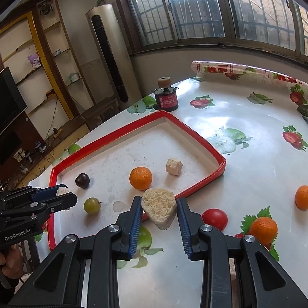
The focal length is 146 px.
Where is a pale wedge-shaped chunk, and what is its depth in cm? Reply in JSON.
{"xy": [158, 210], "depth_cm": 10.5}
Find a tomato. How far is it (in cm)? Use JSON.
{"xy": [214, 217], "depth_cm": 14.7}
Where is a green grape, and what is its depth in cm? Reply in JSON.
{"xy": [92, 205], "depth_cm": 19.8}
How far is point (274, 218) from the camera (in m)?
0.141
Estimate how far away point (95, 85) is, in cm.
175.7
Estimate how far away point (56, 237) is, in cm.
17.6
